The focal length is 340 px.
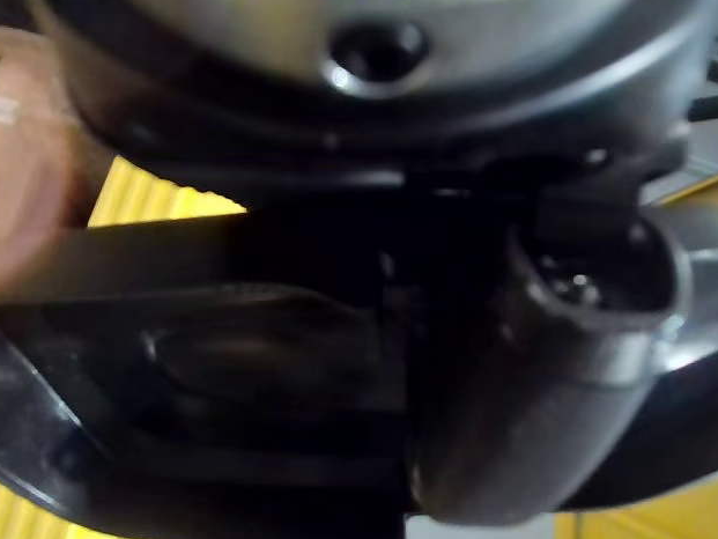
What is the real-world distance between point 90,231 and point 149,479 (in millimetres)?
106

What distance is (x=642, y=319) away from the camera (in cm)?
4.7

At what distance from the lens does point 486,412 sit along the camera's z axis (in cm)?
6.7

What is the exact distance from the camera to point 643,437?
11.1 cm

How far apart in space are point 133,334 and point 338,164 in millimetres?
87

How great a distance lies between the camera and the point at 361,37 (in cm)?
4.9

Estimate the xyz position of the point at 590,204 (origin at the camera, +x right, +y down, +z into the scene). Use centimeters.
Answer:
(3.5, -1.0, 5.2)

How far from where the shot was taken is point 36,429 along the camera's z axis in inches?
4.85

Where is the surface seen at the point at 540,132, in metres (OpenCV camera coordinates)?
(0.026, -0.019, 0.050)

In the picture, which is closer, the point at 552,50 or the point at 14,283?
the point at 552,50

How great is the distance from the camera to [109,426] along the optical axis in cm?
13.5

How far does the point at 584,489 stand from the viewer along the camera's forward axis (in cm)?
11.3

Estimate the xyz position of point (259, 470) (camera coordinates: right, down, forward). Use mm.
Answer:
(-42, 85, 142)

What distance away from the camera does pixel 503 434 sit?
65mm

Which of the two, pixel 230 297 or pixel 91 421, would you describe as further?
pixel 91 421

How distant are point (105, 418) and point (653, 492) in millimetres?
198

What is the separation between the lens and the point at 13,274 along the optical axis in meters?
0.10

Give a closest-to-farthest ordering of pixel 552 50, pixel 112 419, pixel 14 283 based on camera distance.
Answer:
pixel 552 50 → pixel 14 283 → pixel 112 419

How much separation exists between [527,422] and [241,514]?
0.453 feet

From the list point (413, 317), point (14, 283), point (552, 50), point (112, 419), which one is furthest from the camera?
point (112, 419)

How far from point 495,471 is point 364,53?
0.08 metres

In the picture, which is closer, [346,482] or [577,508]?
[577,508]
